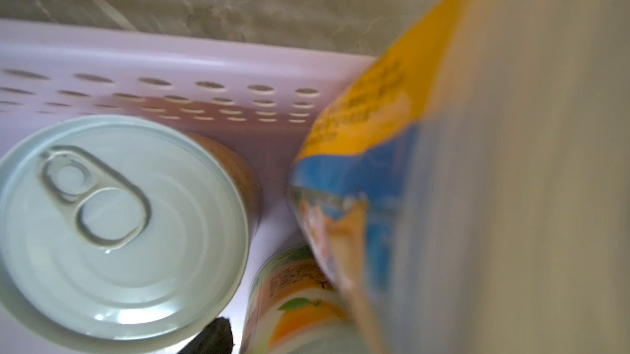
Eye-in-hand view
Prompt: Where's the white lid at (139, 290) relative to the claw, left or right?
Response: left

